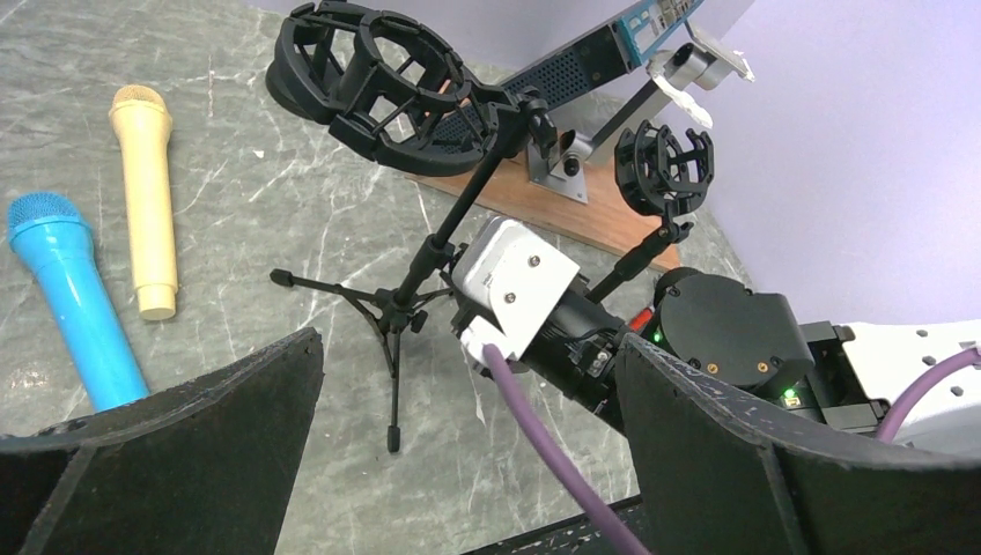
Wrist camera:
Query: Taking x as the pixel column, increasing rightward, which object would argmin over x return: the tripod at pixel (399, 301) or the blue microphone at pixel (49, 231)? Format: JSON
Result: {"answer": "the blue microphone"}
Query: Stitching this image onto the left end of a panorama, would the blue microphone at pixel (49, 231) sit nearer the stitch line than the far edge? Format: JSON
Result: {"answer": "no"}
